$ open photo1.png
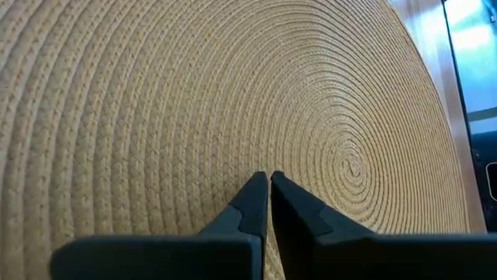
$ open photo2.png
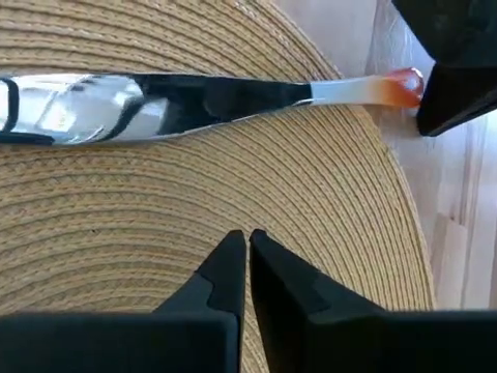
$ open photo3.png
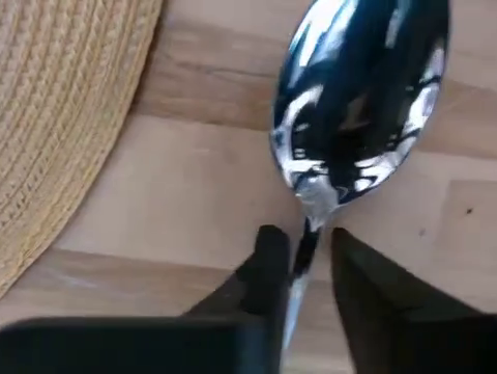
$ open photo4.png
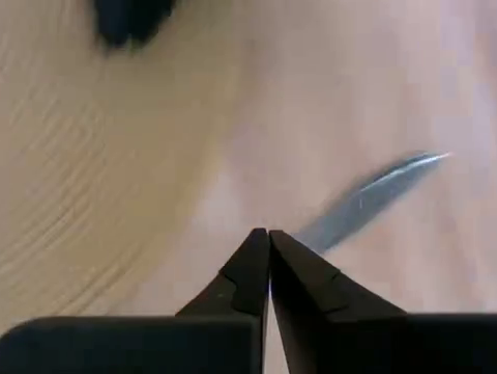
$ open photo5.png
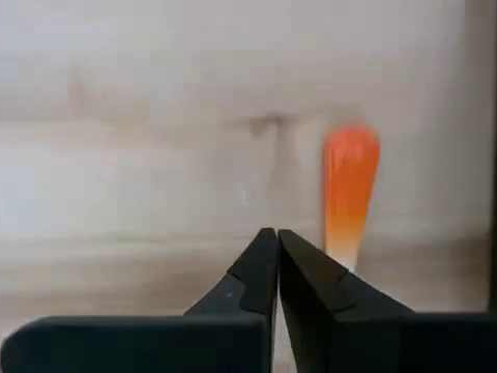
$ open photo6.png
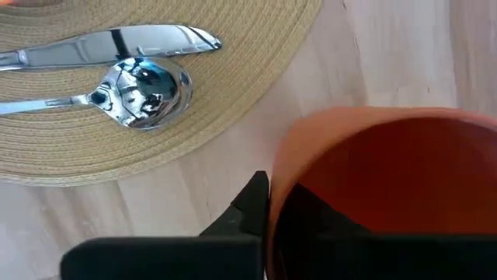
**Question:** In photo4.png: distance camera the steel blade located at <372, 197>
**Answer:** Somewhere near 20.4 cm.

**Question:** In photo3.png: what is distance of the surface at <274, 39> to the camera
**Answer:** Around 9.0 cm.

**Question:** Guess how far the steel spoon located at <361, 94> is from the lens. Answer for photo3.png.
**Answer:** Maybe 7.7 cm.

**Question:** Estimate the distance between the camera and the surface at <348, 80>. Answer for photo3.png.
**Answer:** About 7.6 cm.

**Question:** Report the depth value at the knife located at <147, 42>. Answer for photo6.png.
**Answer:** Somewhere near 14.7 cm.

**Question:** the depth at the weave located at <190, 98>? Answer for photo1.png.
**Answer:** Approximately 11.0 cm.

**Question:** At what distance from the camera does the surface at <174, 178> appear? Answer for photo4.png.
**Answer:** Roughly 16.8 cm.

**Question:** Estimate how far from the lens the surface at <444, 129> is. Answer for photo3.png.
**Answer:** About 9.1 cm from the camera.

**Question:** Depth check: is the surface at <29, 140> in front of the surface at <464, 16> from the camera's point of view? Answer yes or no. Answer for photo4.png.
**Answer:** yes

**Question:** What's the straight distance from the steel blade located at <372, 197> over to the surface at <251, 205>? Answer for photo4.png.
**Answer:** The distance is about 7.7 cm.

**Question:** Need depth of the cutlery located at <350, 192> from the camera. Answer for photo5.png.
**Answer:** The camera is 14.1 cm from the cutlery located at <350, 192>.

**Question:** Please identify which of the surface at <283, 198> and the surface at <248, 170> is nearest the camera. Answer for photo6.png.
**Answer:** The surface at <283, 198>, it seems.

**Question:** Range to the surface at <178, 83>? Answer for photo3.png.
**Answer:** I'd estimate 9.4 cm.

